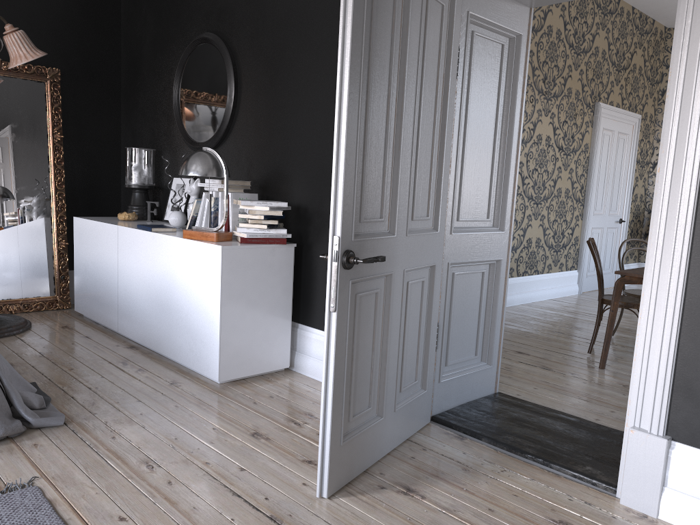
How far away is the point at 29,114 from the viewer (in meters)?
5.37

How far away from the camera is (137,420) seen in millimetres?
3188

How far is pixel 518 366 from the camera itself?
15.1 ft

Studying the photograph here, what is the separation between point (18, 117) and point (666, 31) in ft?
29.2

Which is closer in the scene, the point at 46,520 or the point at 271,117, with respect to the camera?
the point at 46,520

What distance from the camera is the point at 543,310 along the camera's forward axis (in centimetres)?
689

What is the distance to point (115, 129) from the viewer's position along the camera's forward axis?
597 centimetres

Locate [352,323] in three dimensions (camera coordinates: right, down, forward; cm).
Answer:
(1, 20, 252)

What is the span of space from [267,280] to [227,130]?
1.43 meters

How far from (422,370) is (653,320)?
1.18 meters

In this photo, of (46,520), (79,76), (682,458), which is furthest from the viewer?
(79,76)

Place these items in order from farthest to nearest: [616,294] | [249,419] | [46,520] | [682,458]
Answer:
[616,294], [249,419], [682,458], [46,520]

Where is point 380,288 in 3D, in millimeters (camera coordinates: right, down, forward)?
(136, 60, 2701)

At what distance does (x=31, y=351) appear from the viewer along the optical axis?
4.28 metres

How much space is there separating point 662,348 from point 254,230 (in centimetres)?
242

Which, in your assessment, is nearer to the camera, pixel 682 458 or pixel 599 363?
pixel 682 458

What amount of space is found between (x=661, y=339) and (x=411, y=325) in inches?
44.1

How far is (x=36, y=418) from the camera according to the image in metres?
3.04

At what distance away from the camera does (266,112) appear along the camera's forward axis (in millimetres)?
4287

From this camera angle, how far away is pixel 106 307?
16.1ft

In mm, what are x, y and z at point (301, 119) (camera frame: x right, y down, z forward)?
(-319, -1023, 4011)

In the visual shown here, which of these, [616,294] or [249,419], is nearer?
[249,419]

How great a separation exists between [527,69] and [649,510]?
2.46 metres
